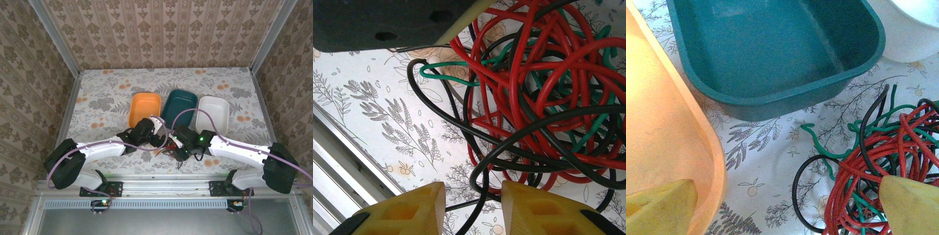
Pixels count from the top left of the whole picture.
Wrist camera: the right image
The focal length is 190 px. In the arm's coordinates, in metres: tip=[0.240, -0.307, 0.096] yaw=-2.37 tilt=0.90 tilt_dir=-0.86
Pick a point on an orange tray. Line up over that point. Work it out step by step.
Orange tray: pixel (670, 147)
Spot straight below the gripper: (780, 196)
Offset right in the image ≈ -0.100 m
Offset up in the image ≈ 0.042 m
Image right, in the arm's axes = (cos(yaw), sin(yaw)) = (cos(-2.37), sin(-2.37)) = (-0.717, -0.697)
Image up, in the arm's axes = (-sin(yaw), cos(yaw)) = (0.697, -0.717)
Move = offset right × image right + offset up × image up = -0.100 × (-0.717, -0.697) + 0.042 × (0.697, -0.717) = (0.101, 0.040) m
Target = tip + move = (0.240, -0.307) + (0.101, 0.040) = (0.341, -0.267) m
Distance to move = √(0.101² + 0.040²) = 0.109 m
Lined up to begin with (within 0.02 m)? 0.109 ≥ 0.02, so no
